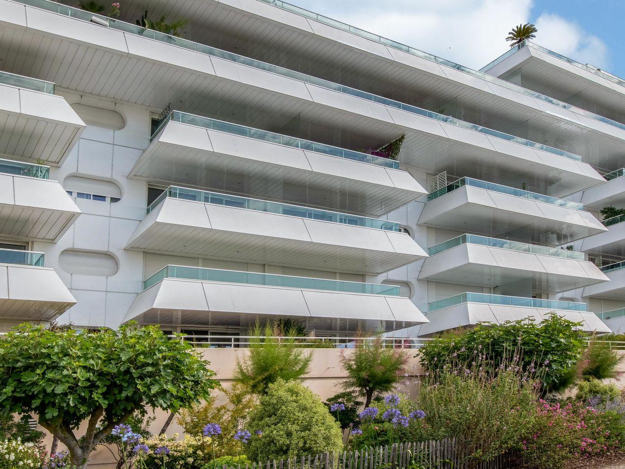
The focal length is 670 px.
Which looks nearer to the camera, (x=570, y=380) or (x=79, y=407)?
(x=79, y=407)

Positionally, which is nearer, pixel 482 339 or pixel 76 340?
pixel 76 340

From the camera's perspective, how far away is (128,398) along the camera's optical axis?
10.8 metres

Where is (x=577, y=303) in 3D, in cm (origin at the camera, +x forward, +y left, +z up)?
(3372, -1317, -342)

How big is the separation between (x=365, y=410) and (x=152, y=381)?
5306 millimetres

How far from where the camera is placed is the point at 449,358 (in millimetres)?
19338

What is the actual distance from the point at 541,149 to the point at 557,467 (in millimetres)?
25172

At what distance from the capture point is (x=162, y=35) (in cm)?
2416

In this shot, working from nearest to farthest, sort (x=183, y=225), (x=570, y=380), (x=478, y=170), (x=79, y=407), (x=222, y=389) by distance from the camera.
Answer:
(x=79, y=407) → (x=222, y=389) → (x=570, y=380) → (x=183, y=225) → (x=478, y=170)

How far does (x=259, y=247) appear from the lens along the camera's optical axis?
2557 centimetres

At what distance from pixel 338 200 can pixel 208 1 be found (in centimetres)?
996

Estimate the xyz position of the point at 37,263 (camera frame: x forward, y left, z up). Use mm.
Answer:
(19954, 8225, -862)

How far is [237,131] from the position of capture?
25604mm

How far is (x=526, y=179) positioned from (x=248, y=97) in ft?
59.3

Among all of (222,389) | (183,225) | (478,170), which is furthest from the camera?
(478,170)

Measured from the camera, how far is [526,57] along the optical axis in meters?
37.1

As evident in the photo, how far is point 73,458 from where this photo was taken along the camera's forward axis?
1077cm

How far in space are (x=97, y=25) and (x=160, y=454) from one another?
16.4 m

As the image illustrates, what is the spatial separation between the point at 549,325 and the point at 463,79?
57.8 feet

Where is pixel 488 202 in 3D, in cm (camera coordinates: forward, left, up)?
(3163, -822, 149)

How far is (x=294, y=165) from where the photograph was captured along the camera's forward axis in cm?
2629

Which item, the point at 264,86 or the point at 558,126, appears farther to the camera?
the point at 558,126

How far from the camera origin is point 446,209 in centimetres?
3171
